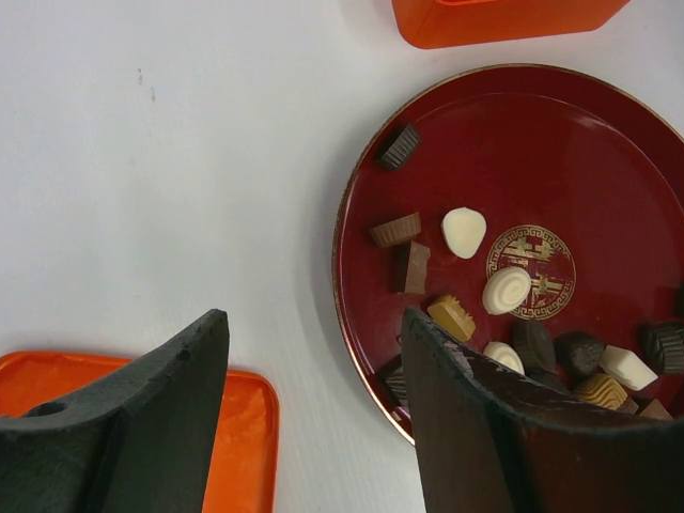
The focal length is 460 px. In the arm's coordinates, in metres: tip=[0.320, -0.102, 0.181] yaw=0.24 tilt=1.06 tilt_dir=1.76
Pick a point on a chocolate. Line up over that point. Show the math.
Chocolate: pixel (464, 232)
Spot straight below the gripper: (293, 328)
Gap right in the image ≈ 0.115 m
Gap up in the image ≈ 0.063 m
Image right, in the arm's axes = (cos(yaw), sin(yaw)) = (cos(0.24), sin(0.24)) = (0.971, 0.238)
Image up, in the arm's axes = (-sin(yaw), cos(yaw)) = (-0.238, 0.971)
Move = gap right * image right + gap up * image up = 0.115 * (0.971, 0.238) + 0.063 * (-0.238, 0.971) = (0.097, 0.089) m
Goal = tip + move = (0.320, -0.102) + (0.097, 0.089) = (0.417, -0.013) m
Distance to move = sqrt(0.097^2 + 0.089^2) = 0.132 m
Lined up already (within 0.02 m)? 0.132 >= 0.02, so no
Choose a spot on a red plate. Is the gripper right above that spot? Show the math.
Red plate: pixel (607, 139)
Spot straight below the gripper: (293, 328)
Gap right in the image ≈ 0.247 m
Gap up in the image ≈ 0.146 m
Image right, in the arm's axes = (cos(yaw), sin(yaw)) = (cos(0.24), sin(0.24)) = (0.971, 0.238)
Image up, in the arm's axes = (-sin(yaw), cos(yaw)) = (-0.238, 0.971)
Move = gap right * image right + gap up * image up = 0.247 * (0.971, 0.238) + 0.146 * (-0.238, 0.971) = (0.205, 0.201) m
Goal = tip + move = (0.320, -0.102) + (0.205, 0.201) = (0.525, 0.099) m
Distance to move = sqrt(0.205^2 + 0.201^2) = 0.287 m
Lined up (within 0.02 m)? 0.287 >= 0.02, so no
